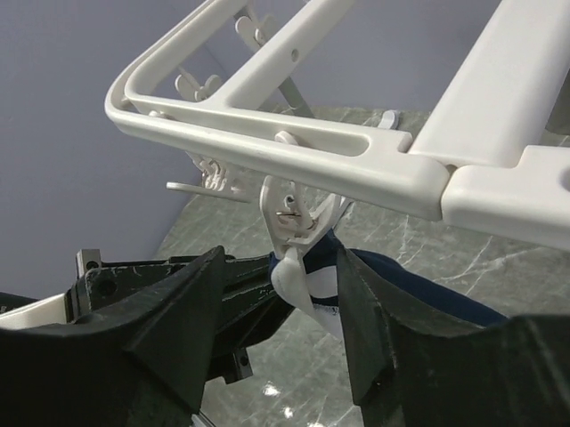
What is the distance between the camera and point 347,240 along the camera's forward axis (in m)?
0.648

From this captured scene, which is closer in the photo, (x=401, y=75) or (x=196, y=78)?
(x=401, y=75)

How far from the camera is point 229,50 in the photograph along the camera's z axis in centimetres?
87.7

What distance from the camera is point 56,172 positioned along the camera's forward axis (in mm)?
717

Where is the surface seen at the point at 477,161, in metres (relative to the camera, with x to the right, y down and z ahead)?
(0.049, -0.013, 0.092)

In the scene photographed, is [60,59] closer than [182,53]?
No

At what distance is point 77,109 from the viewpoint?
0.725 metres

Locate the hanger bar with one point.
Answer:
[294,147]

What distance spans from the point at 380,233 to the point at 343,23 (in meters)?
0.385

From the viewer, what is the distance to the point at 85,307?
0.532ft

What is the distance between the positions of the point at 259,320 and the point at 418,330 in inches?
5.92

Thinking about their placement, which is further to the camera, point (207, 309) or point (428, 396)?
point (207, 309)

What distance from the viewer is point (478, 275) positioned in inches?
20.16

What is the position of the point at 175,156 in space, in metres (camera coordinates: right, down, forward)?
(-0.305, -0.146, 0.913)

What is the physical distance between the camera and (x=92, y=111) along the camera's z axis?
0.746 m

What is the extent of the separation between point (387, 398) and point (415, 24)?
0.616 metres

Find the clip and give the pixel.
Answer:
(287, 213)

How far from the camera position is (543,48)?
0.106 meters

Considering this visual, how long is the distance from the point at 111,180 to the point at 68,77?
227 mm
